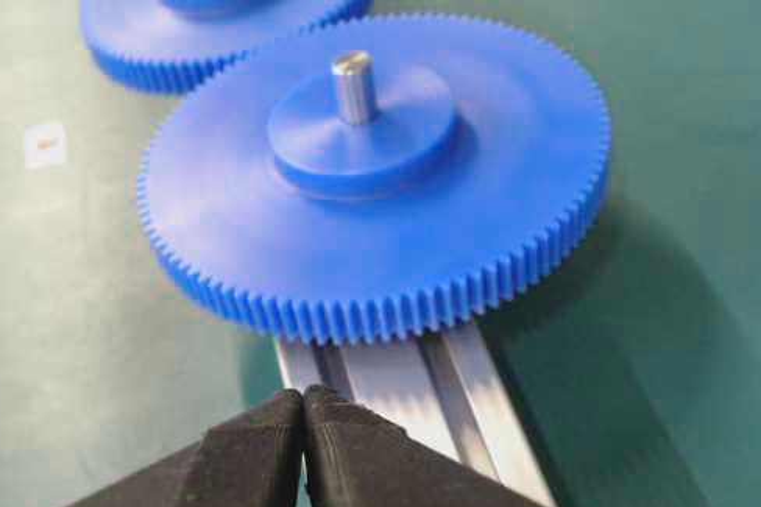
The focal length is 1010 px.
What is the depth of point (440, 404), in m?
0.301
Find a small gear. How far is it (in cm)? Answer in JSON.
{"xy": [153, 46], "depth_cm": 38.9}
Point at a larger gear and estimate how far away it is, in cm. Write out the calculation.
Pixel: (304, 225)
Endpoints: (151, 241), (607, 117)
Size in pixels = sqrt((607 - 151)^2 + (241 - 117)^2) = 473 px
Real size ≈ 14.5 cm
Depth = focal length * real size / size in pixels = 1010 * 14.5 / 473 = 31.0 cm
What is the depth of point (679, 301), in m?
0.325
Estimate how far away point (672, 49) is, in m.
0.415
